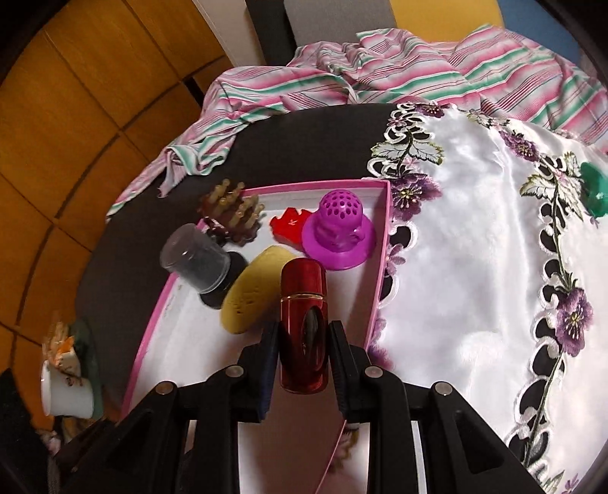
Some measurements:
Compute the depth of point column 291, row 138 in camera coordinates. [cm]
Maybe 30.4 cm.
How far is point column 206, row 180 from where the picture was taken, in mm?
Maybe 339 mm.
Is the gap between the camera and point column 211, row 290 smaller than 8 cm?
nope
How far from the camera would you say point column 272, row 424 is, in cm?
I'd say 13.1 cm.
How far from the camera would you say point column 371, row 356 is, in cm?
13.5 cm from the camera.
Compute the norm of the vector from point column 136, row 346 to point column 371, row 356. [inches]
It's about 10.7 in.
